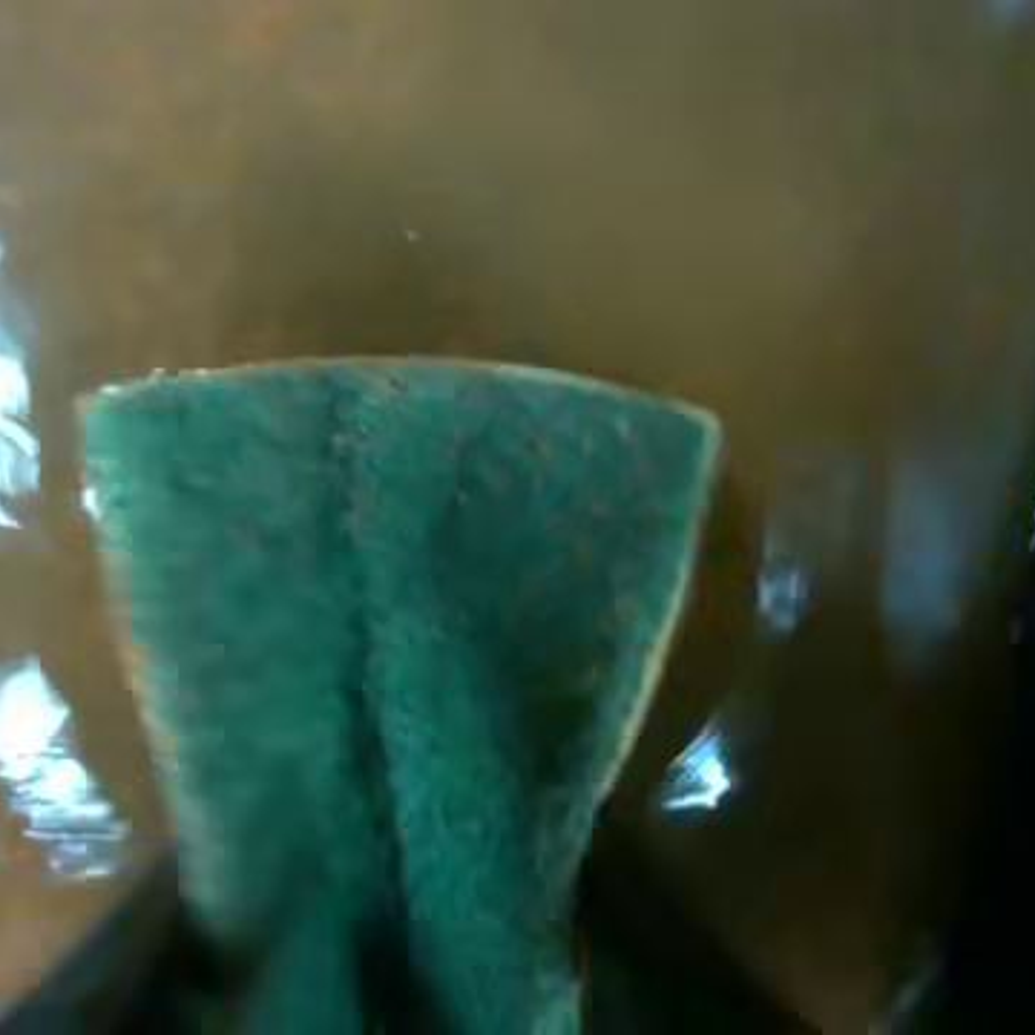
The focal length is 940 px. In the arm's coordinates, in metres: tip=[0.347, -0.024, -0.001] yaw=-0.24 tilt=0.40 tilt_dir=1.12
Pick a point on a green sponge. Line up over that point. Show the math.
Green sponge: at (395, 633)
Going straight down, the gripper lands at: (402, 850)
Offset right in the image ≈ -0.002 m
Offset up in the image ≈ 0.024 m
Image right, in the arm's axes = (cos(yaw), sin(yaw)) = (cos(-0.24), sin(-0.24)) = (0.971, -0.238)
Image up, in the arm's axes = (-sin(yaw), cos(yaw)) = (0.238, 0.971)
Move = offset right · image right + offset up · image up = -0.002 · (0.971, -0.238) + 0.024 · (0.238, 0.971) = (0.004, 0.024) m
Goal = tip + move = (0.347, -0.024) + (0.004, 0.024) = (0.351, 0.000) m
Distance to move = √(0.004² + 0.024²) = 0.024 m
Already lined up (within 0.02 m)? 0.024 ≥ 0.02, so no
